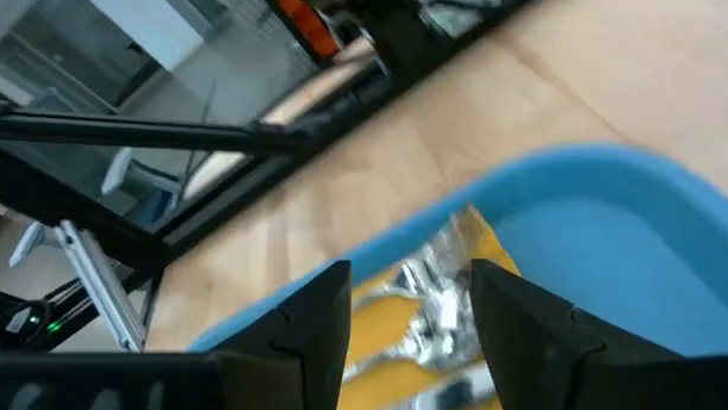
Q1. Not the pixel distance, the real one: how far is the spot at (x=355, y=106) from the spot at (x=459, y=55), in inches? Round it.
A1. 4 in

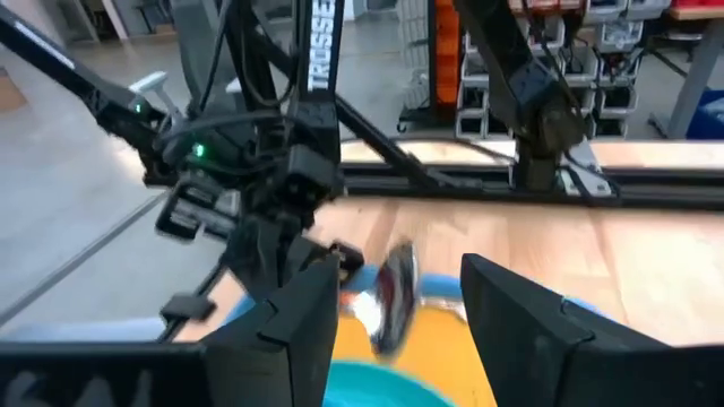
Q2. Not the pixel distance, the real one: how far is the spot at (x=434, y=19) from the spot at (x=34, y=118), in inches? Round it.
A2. 173 in

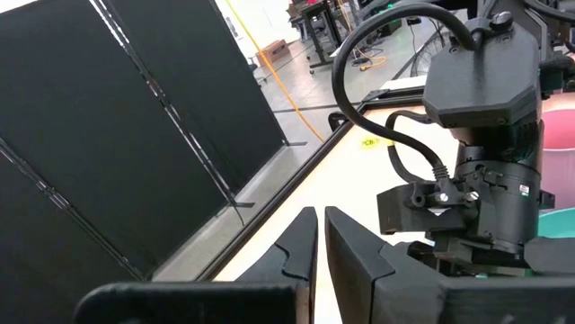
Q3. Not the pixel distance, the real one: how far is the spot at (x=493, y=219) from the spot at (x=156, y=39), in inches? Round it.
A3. 96 in

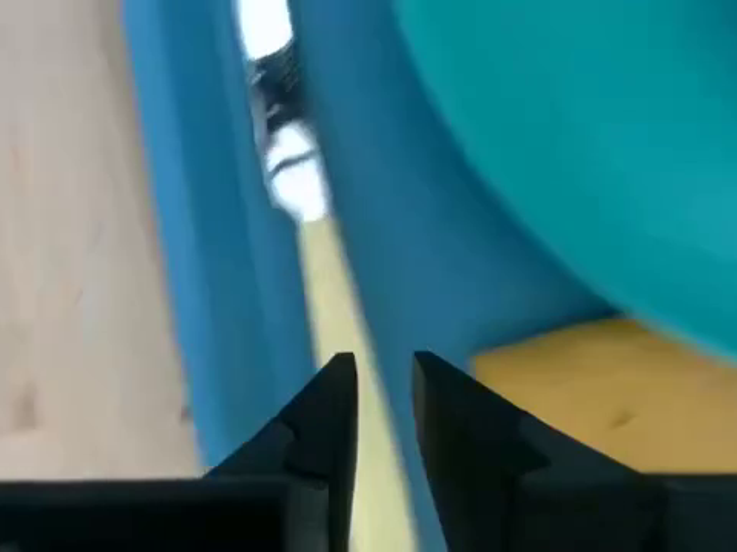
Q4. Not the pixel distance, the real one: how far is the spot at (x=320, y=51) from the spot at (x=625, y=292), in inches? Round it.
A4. 4 in

